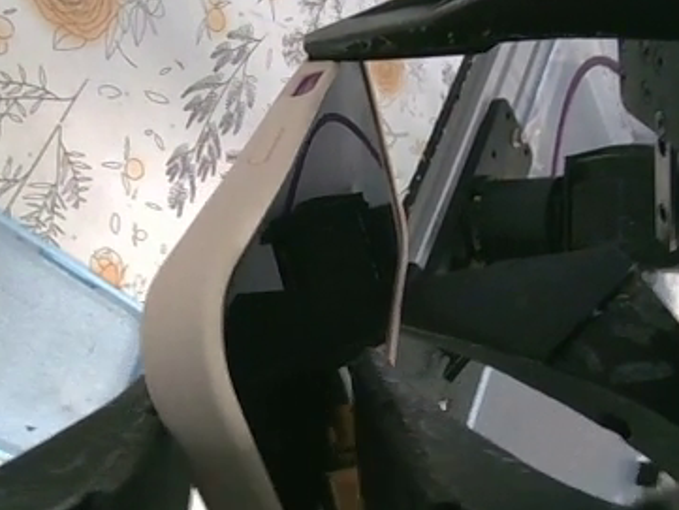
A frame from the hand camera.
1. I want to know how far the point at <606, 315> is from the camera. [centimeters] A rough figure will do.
Roughly 19 centimeters.
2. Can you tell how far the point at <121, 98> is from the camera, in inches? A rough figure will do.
The depth is 12 inches.
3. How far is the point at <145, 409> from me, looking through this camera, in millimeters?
Somewhere near 103 millimeters.
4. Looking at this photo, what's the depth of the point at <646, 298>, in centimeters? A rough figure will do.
Depth: 20 centimeters.
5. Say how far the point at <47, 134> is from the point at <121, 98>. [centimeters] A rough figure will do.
4 centimeters
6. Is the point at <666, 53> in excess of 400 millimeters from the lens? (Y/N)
N
